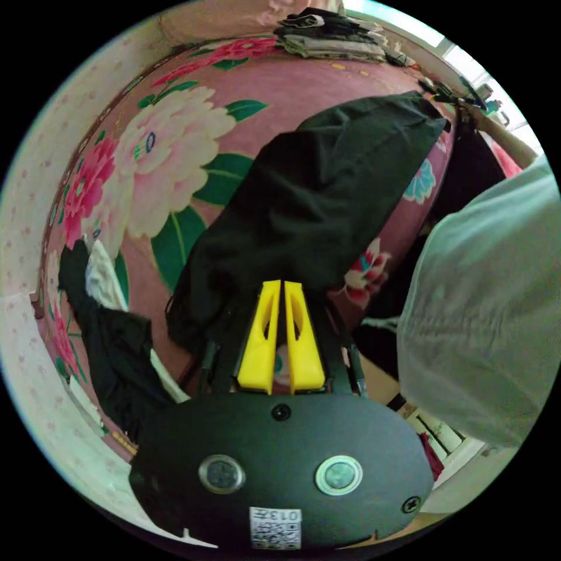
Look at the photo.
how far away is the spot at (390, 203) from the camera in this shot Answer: 9.8 inches
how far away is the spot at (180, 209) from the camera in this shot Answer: 10.8 inches
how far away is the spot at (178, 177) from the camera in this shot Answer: 10.6 inches
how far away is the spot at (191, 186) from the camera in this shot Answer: 10.6 inches
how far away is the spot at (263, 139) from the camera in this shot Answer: 10.0 inches
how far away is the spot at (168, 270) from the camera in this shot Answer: 11.3 inches
